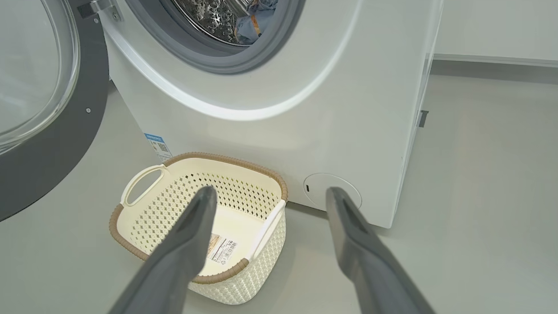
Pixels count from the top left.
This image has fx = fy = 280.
### Please tell me the depth of the washer at pixel (x=351, y=106) as seen from the camera. Reply in plain English.
I'd estimate 39.9 centimetres.

### How far is the washer at pixel (x=351, y=106) from the clothes at pixel (x=251, y=19)? Reply in plain English.
I'd say 25.5 centimetres.

### closer one? the point at (x=490, y=121) / the clothes at pixel (x=251, y=19)
Reply in plain English.
The clothes at pixel (x=251, y=19), it seems.

